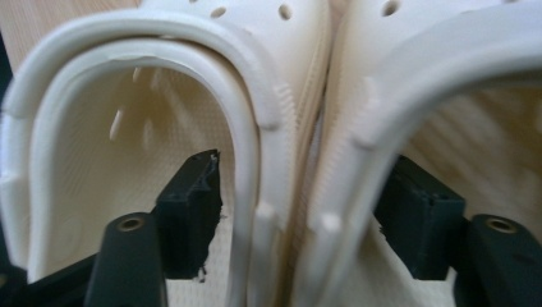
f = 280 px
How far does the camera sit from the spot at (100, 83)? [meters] 0.078 metres.
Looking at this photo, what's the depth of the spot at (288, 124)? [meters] It's about 0.063 metres away.
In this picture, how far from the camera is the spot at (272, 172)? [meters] I'd estimate 0.065 metres.
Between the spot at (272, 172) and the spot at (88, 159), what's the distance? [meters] 0.078 metres or so.
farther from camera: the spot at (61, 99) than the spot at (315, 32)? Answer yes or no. no
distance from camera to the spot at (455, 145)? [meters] Maybe 0.146 metres.
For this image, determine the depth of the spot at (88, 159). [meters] About 0.103 metres.
